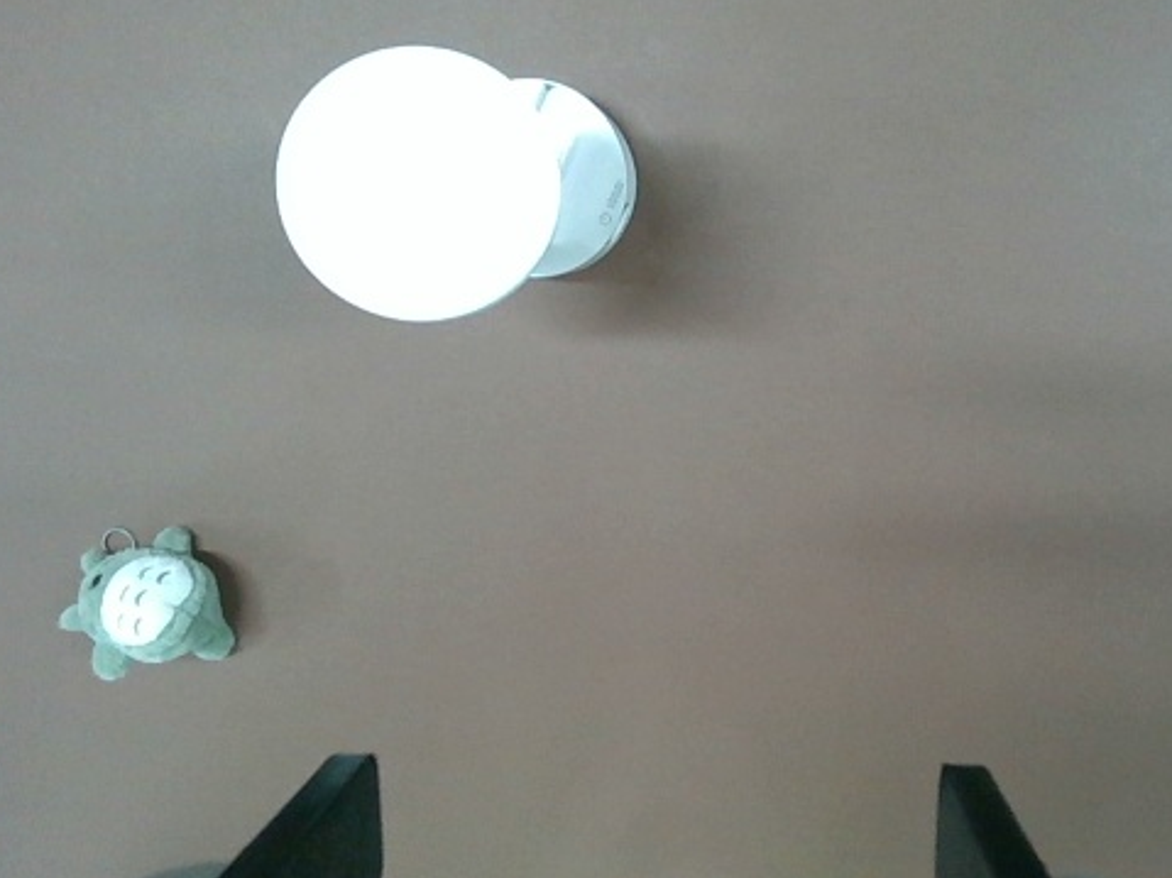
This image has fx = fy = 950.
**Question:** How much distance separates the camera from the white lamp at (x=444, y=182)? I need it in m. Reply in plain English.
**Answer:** The distance from the camera to the white lamp at (x=444, y=182) is 0.394 m.

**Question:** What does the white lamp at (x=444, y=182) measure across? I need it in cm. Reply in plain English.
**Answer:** The white lamp at (x=444, y=182) measures 11.0 cm across.

